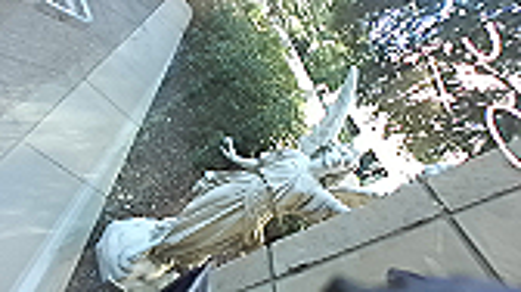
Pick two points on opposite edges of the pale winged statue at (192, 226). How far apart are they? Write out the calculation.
Real span: about 119.4 cm
Opposite edges: (102, 276), (339, 145)
Span in the image = sqrt((339 - 102)^2 + (276 - 145)^2) = 271 px
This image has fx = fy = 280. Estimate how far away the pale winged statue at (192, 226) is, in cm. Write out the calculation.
Depth = focal length * real span / span in the image = 280 * 119.4 / 271 = 123.4 cm
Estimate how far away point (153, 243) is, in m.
1.228
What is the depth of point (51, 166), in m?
1.328
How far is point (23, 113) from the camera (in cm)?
128.9
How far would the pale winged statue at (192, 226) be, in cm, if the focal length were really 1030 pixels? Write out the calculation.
Depth = focal length * real span / span in the image = 1030 * 119.4 / 271 = 453.8 cm
